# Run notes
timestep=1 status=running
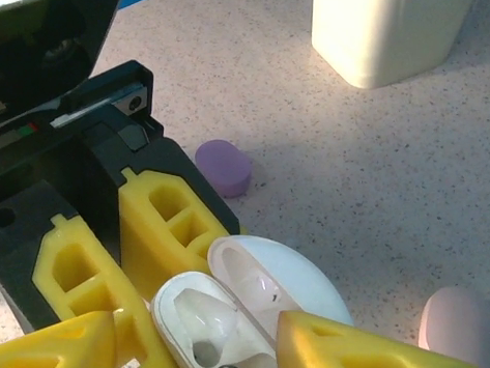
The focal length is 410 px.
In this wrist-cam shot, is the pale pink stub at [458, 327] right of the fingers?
yep
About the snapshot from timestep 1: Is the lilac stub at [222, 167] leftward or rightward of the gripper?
right
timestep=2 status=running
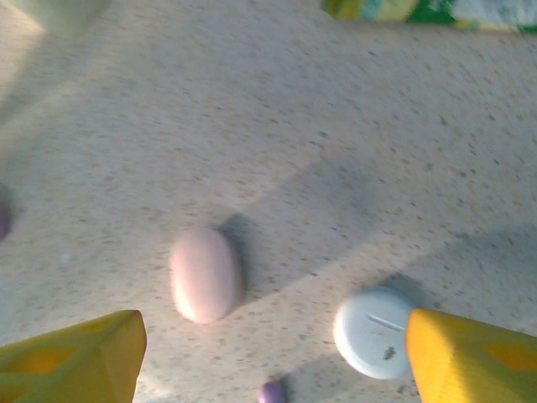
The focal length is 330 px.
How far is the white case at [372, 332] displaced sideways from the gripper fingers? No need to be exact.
right: 5 centimetres
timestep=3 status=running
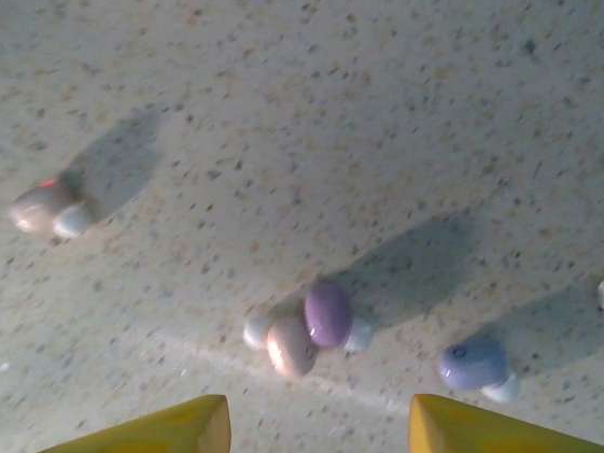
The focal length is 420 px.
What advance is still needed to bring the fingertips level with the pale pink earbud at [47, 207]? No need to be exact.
7 centimetres
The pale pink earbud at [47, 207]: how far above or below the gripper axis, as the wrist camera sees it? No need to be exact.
up: 2 centimetres
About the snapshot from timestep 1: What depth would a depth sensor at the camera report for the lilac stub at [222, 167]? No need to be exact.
37 centimetres
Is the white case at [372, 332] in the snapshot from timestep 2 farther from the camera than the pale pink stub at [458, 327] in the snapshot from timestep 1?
nope
